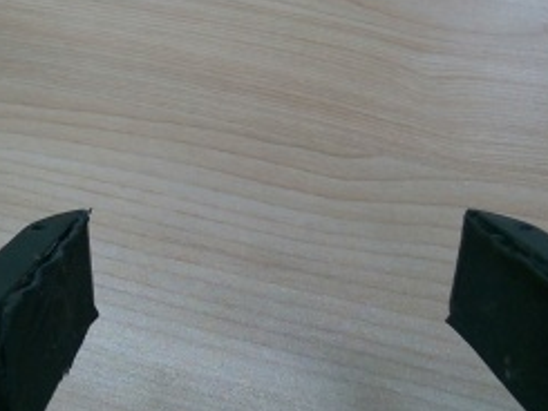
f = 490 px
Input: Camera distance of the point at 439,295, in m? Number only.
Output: 0.143
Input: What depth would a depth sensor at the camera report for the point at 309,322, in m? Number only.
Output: 0.136
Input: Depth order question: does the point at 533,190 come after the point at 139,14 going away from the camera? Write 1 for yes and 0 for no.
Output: 0
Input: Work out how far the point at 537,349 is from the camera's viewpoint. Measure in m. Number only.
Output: 0.077
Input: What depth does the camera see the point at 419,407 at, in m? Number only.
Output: 0.125
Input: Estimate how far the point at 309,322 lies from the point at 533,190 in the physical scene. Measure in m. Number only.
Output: 0.089
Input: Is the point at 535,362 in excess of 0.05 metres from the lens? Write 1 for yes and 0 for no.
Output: 1
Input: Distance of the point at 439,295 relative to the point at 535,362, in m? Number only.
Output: 0.066
